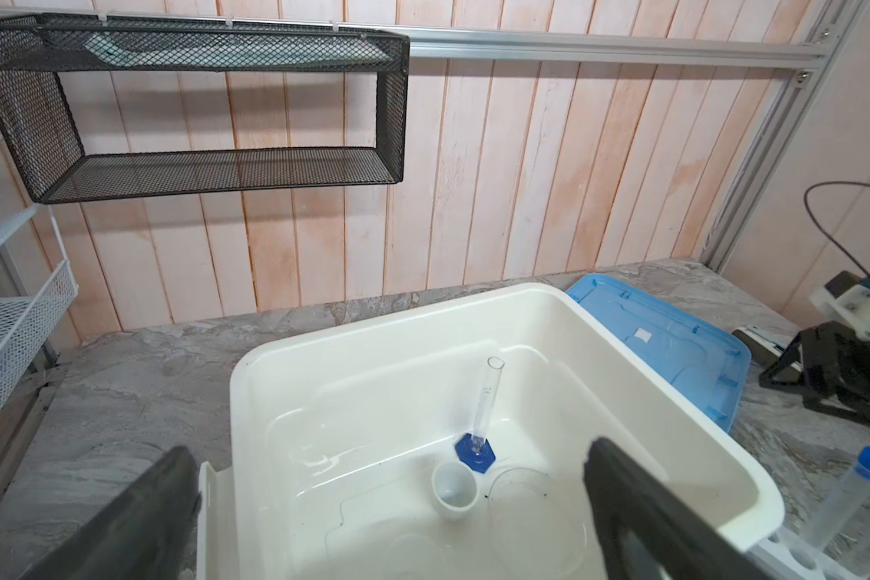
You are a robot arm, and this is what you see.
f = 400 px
<question>If the gripper shifted slightly right, as seen from its camera, would its distance to the small cup at x=454, y=480 become larger or smaller?</question>
<answer>smaller</answer>
<question>From the camera's view, is it false that the small cup at x=454, y=480 is to the left of the gripper?</question>
<answer>yes</answer>
